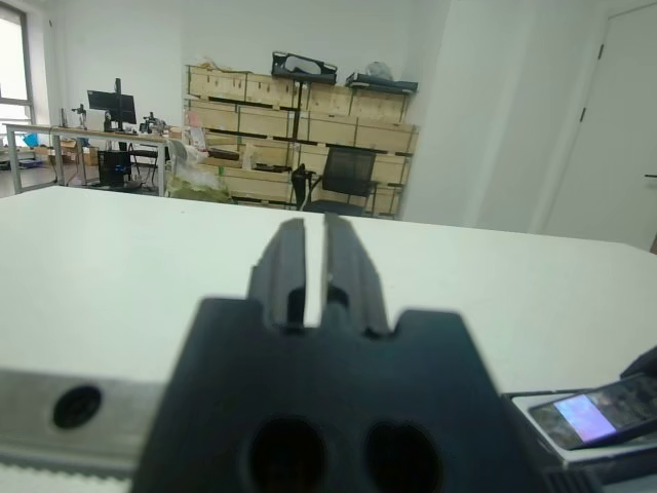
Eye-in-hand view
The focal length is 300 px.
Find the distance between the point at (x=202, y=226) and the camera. ~514 millimetres.
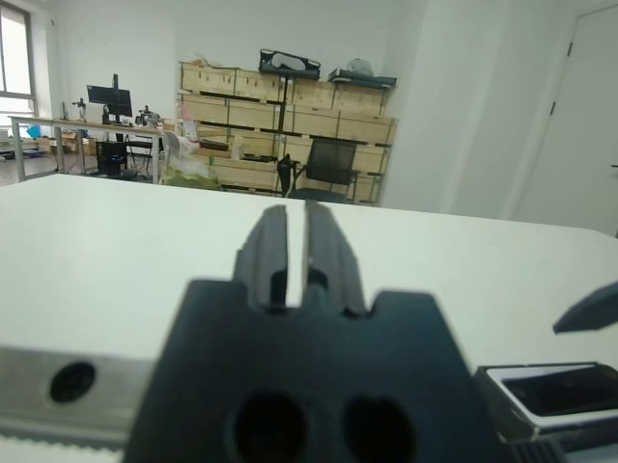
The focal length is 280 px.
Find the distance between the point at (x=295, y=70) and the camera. ~2804 millimetres.
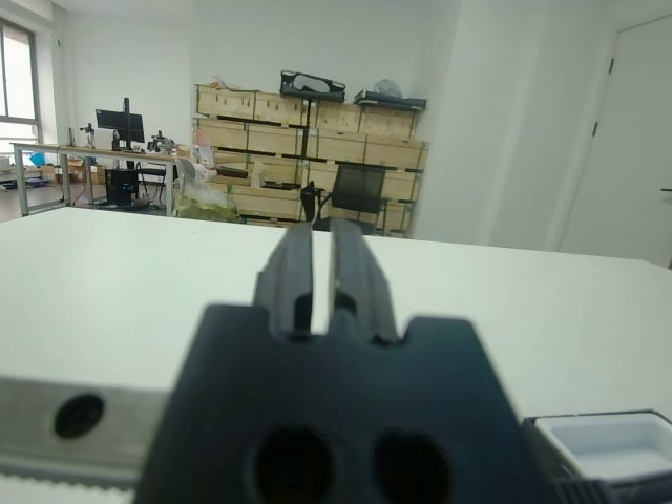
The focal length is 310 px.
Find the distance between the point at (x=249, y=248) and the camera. ~521 millimetres.
